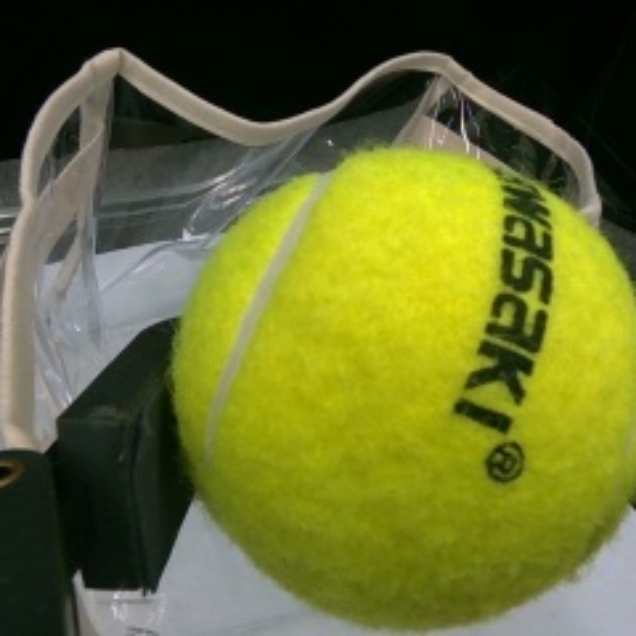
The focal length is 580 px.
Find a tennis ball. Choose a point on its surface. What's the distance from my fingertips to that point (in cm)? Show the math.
Where the fingertips would meet: pixel (393, 361), depth ≈ 11.2 cm
Tennis ball: pixel (414, 364), depth ≈ 5.9 cm
Ahead = object depth - fingertip depth = 5.9 - 11.2 = -5.3 cm
Right of the fingertips ≈ -0.2 cm
Down from the fingertips ≈ -0.4 cm
Total distance = √(ahead² + right² + down²) = √((-5.3)² + (-0.2)² + (-0.4)²) = 5.3 cm
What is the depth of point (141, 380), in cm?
7.7
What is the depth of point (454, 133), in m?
0.349
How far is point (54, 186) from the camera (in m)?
0.222
